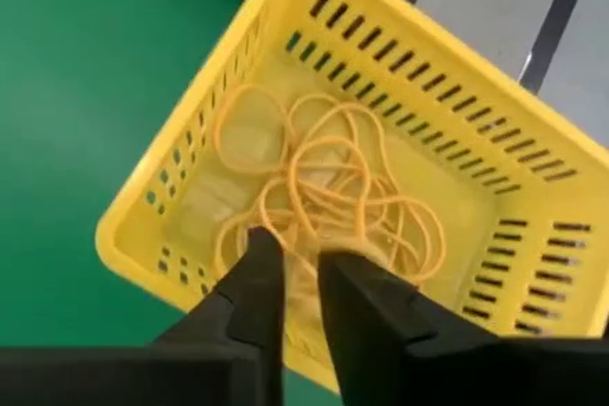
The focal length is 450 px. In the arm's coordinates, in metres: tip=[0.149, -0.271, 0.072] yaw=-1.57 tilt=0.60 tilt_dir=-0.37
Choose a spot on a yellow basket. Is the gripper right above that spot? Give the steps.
Yellow basket: pixel (536, 198)
Where the gripper would land: (244, 256)
Error right in the image: about 0.117 m
Error up in the image: about 0.024 m
Image right, in the arm's axes = (cos(yaw), sin(yaw)) = (cos(-1.57), sin(-1.57)) = (0.001, -1.000)
Image up, in the arm's axes = (-sin(yaw), cos(yaw)) = (1.000, 0.001)
Move = error right * image right + error up * image up = 0.117 * (0.001, -1.000) + 0.024 * (1.000, 0.001) = (0.024, -0.117) m
Target = tip + move = (0.149, -0.271) + (0.024, -0.117) = (0.173, -0.388) m
Length of the move = sqrt(0.024^2 + (-0.117)^2) = 0.119 m
Lined up (within 0.02 m)? 0.119 >= 0.02, so no
